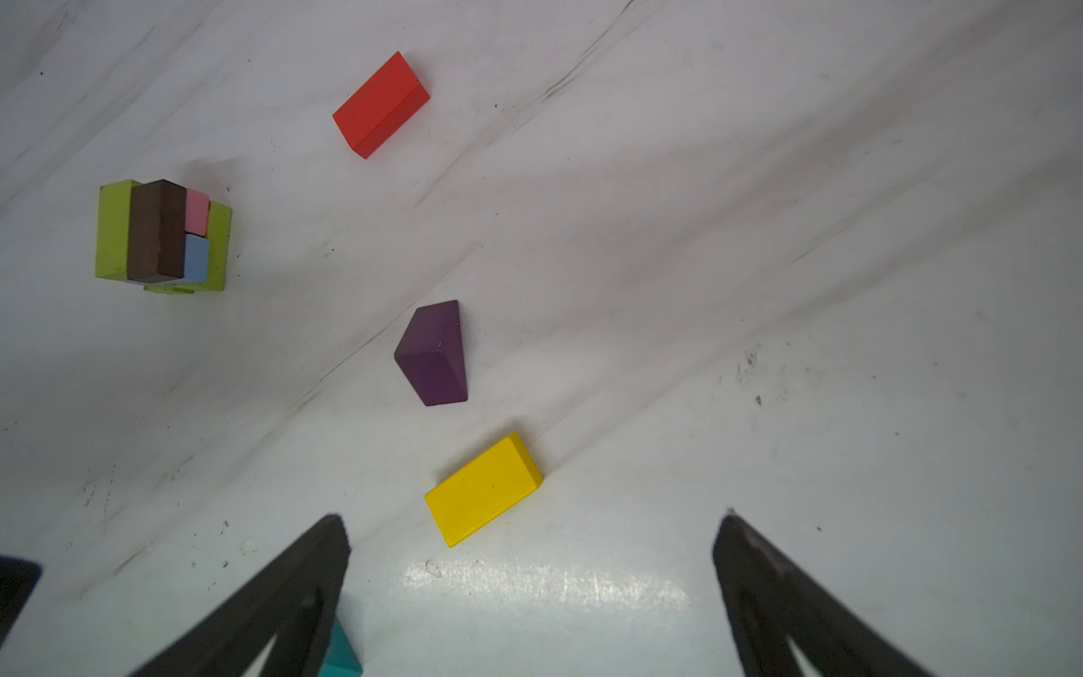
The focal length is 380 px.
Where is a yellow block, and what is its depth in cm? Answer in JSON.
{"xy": [498, 478], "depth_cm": 20.3}
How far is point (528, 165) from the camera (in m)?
0.231
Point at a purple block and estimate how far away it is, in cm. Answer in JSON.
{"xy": [430, 360], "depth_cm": 20.7}
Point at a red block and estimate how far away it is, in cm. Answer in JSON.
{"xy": [392, 95], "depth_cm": 24.4}
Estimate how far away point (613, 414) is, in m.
0.205
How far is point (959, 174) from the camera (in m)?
0.175
